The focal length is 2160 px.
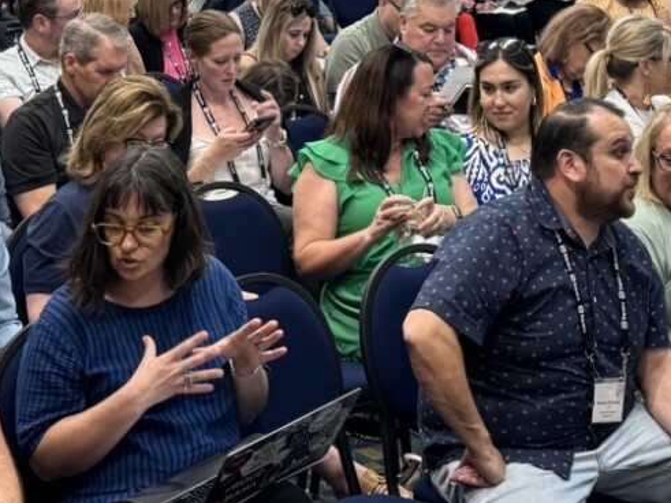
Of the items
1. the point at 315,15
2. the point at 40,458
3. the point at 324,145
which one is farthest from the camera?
the point at 315,15

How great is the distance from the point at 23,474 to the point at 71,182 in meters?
1.47

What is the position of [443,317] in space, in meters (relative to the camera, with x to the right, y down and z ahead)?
(0.20, 0.12, 4.05)

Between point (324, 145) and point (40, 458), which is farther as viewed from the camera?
point (324, 145)

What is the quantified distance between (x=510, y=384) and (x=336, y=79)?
14.6ft

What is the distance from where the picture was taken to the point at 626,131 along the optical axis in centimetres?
406

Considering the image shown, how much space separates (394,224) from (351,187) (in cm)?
17

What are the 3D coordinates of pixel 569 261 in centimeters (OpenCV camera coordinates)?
(45, 2, 416)

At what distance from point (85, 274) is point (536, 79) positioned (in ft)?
8.59

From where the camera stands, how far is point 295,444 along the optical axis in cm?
364

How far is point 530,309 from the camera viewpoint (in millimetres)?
4136

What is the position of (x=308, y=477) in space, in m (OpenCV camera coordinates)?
(-0.05, 0.45, 4.29)

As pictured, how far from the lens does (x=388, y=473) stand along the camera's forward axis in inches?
181

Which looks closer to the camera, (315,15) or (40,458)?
(40,458)

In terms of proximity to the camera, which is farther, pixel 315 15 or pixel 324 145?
pixel 315 15

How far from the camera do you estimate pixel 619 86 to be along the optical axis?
6.65 meters

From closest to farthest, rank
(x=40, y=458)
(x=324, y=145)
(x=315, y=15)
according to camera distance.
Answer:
(x=40, y=458) < (x=324, y=145) < (x=315, y=15)

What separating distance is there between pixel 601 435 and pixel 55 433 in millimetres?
1161

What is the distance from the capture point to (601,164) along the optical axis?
4.10m

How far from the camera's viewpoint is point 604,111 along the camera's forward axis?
13.6 feet

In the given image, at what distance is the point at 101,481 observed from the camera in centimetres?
371

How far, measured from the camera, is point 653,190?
4759 millimetres

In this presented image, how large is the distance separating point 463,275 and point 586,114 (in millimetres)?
401
